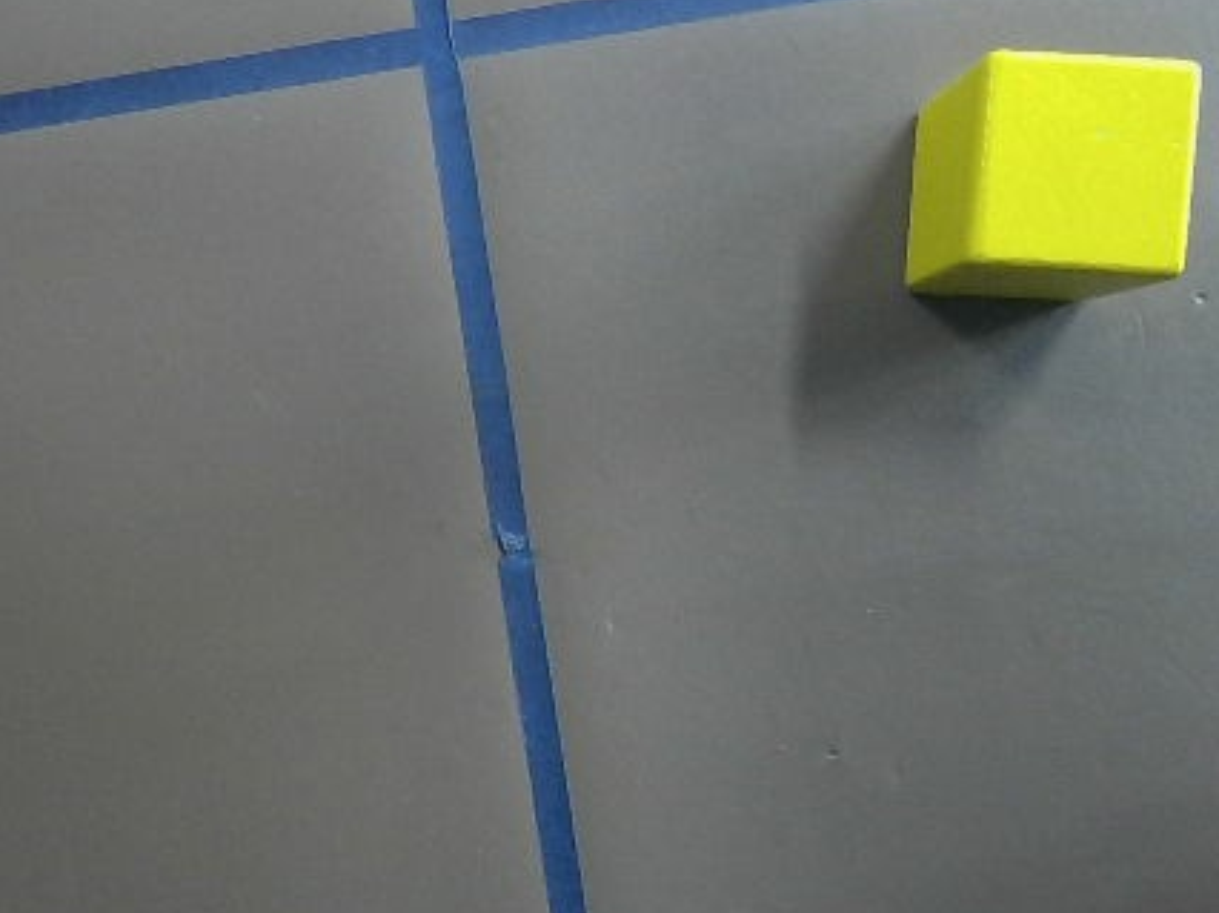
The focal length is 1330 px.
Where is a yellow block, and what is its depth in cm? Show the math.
Pixel: (1060, 167)
Endpoints: (912, 170), (1192, 184)
Span in the image = sqrt((1192 - 912)^2 + (184 - 170)^2) = 280 px
Actual span: about 6.5 cm
Depth = focal length * actual span / span in the image = 1330 * 6.5 / 280 = 30.9 cm
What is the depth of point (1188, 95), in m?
0.30
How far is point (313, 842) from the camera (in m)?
0.36
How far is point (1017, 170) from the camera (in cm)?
29.8
